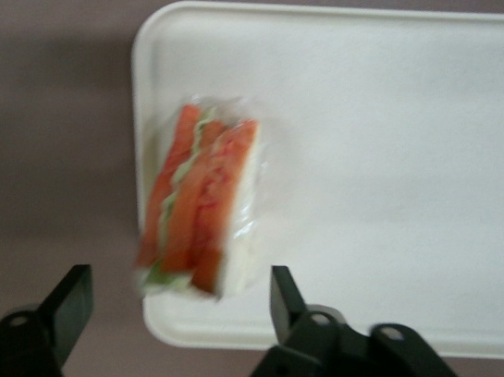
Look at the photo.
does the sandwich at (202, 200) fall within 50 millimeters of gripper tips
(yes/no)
yes
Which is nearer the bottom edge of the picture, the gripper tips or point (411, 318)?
point (411, 318)
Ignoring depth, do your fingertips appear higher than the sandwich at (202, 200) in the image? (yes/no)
no
